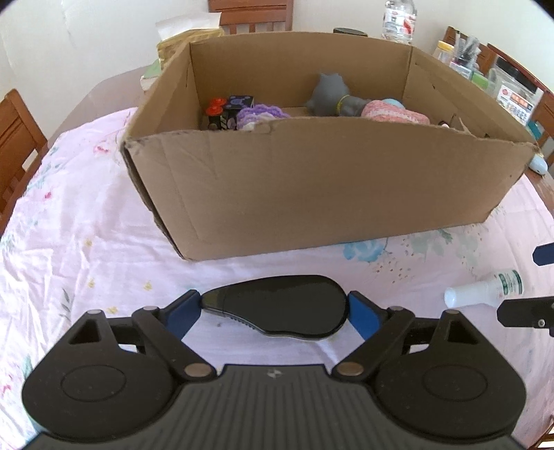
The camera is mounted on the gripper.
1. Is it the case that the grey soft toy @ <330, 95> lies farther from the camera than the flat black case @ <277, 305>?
yes
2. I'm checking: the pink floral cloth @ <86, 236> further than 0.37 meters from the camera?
no
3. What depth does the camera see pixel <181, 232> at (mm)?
about 148 millimeters
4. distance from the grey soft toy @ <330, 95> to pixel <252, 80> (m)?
about 0.093 meters
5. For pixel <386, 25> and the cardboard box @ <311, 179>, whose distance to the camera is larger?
pixel <386, 25>
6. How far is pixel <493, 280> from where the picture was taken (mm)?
about 143 millimeters
